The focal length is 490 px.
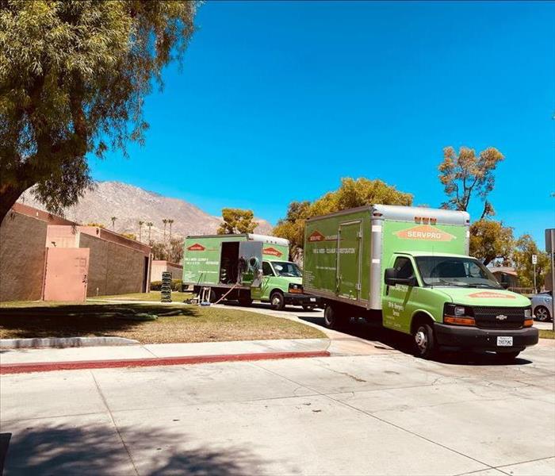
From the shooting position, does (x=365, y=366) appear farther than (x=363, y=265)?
No

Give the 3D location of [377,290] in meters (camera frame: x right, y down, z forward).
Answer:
(2.27, 1.21, 11.12)

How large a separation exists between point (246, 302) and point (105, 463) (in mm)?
19548

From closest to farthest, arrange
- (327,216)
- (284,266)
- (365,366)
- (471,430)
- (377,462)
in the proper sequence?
(377,462), (471,430), (365,366), (327,216), (284,266)

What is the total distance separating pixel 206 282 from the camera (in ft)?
81.2

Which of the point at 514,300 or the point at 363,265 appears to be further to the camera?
the point at 363,265

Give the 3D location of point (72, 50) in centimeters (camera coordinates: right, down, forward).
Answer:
(-380, -347, 901)

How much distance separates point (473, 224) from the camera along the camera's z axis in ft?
132

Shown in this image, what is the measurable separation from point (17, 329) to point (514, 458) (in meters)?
9.78

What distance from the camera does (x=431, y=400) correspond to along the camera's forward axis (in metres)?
6.51

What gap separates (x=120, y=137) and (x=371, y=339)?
811cm

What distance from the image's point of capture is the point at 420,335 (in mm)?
9734

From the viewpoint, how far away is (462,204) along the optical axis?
38.6 metres

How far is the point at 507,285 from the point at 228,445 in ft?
26.5

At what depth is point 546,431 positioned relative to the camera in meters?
5.30

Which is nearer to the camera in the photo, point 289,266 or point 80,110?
point 80,110

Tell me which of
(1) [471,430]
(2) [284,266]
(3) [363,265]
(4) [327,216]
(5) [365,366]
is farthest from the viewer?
(2) [284,266]

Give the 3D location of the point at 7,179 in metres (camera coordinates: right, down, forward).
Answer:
(-5.19, -1.12, 9.36)

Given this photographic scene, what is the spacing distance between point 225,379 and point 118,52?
6703mm

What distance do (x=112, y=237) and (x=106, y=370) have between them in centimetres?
2599

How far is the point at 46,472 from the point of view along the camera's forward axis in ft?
12.7

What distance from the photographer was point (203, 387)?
691cm

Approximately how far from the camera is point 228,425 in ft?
16.9
